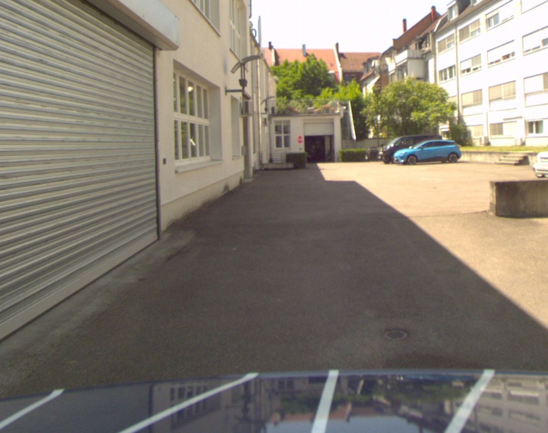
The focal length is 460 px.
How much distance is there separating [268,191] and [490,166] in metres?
14.3

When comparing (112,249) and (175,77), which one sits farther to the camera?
(175,77)

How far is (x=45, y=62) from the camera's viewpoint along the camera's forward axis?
4616 mm

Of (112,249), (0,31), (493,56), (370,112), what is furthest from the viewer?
(370,112)

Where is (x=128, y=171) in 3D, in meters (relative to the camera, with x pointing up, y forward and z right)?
(0.67, 6.77, -1.98)

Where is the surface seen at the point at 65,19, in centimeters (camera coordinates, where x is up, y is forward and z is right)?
(211, 496, -218)

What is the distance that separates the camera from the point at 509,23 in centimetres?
3120

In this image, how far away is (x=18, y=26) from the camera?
4.15 meters

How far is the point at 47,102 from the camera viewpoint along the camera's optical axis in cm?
464

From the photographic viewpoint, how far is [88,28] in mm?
5474

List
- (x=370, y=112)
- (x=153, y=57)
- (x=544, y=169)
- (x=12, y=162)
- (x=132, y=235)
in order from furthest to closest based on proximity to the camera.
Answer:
(x=370, y=112) → (x=544, y=169) → (x=153, y=57) → (x=132, y=235) → (x=12, y=162)

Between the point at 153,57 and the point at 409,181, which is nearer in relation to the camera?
the point at 153,57

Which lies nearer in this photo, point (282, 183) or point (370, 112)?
point (282, 183)

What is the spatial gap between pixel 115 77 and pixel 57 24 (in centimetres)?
130

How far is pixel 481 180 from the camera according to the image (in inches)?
643

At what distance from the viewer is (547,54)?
27.1 metres

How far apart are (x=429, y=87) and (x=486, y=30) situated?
8186 millimetres

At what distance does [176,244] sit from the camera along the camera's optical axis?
8226mm

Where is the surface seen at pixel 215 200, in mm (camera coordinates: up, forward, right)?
(491, 12815, -1473)

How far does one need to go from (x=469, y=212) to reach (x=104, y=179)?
7217mm

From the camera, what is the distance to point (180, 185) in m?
9.35

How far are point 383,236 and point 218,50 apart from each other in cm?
807

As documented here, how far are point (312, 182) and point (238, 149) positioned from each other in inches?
142
